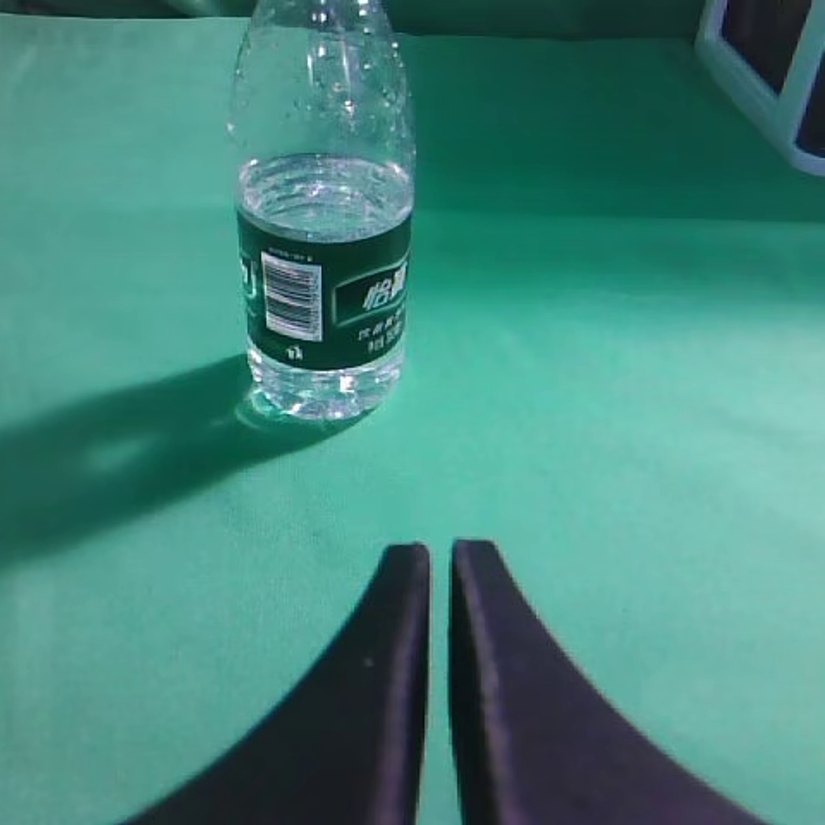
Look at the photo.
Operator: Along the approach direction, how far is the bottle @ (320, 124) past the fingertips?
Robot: roughly 16.7 centimetres
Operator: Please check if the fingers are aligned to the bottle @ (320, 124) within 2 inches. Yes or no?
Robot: no
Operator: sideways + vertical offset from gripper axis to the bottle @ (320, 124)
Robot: 3.6 centimetres to the left, 5.4 centimetres up
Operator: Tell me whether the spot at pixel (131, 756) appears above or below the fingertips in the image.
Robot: below
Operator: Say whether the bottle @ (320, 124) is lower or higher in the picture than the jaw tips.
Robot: higher
